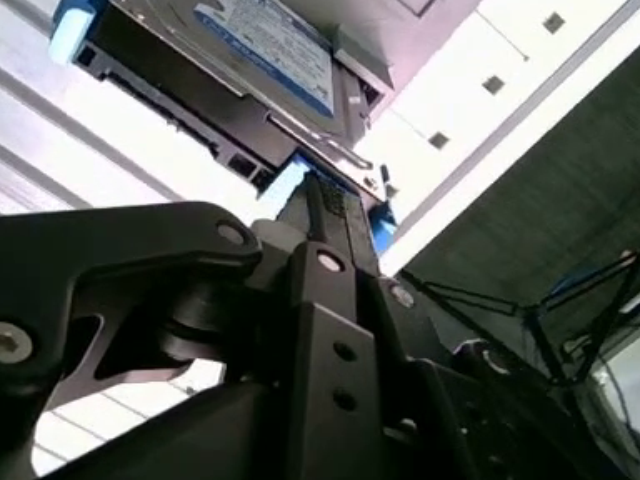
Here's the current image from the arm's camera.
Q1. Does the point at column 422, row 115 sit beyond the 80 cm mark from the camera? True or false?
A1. false

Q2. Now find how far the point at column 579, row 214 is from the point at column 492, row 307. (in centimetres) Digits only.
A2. 24.3

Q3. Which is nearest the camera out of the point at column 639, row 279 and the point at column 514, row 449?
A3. point at column 514, row 449

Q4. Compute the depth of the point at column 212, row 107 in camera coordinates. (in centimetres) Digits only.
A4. 19.2

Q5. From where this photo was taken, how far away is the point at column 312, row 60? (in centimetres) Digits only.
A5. 26.5

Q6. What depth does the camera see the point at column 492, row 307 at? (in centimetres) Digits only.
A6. 134.2

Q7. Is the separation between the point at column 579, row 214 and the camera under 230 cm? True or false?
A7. true

